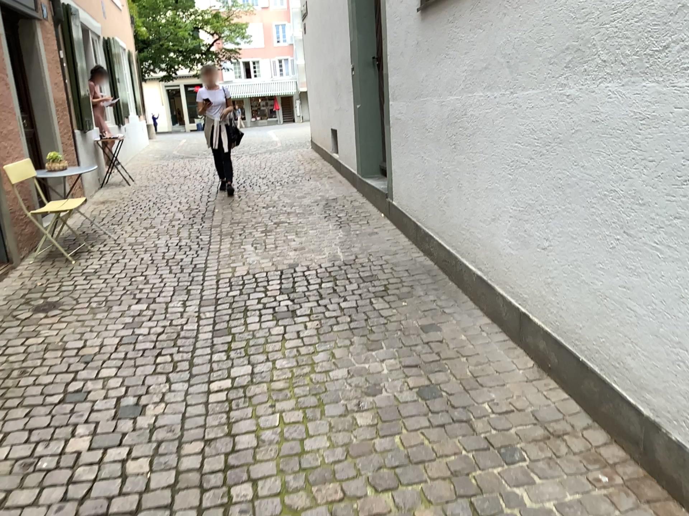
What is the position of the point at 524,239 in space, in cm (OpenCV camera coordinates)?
(86, -9, 265)

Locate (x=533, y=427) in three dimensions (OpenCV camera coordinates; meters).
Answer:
(0.74, 0.64, 2.18)

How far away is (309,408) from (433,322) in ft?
3.28

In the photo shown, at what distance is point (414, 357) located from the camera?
279 cm

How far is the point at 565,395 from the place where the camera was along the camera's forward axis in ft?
7.73

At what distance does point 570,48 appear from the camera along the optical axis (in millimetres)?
2127

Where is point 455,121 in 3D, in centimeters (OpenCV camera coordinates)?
(69, -82, 340)

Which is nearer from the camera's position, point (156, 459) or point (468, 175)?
point (156, 459)

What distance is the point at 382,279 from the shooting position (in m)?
3.89

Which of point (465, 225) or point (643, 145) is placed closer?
point (643, 145)

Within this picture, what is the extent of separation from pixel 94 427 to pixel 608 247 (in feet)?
7.12

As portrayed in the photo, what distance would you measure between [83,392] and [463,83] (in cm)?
255

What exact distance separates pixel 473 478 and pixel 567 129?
133 cm

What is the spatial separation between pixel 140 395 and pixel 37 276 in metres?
2.28

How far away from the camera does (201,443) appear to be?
228cm

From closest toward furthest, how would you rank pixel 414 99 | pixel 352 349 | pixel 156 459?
1. pixel 156 459
2. pixel 352 349
3. pixel 414 99

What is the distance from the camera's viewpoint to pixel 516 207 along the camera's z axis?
8.85 ft

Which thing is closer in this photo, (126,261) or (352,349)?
(352,349)

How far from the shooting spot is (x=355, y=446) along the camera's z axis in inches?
85.4

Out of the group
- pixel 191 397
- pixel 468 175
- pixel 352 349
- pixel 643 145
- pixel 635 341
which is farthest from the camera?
pixel 468 175

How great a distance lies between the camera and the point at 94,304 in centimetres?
381

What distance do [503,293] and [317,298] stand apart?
4.03 feet

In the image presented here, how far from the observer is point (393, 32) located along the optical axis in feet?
15.2
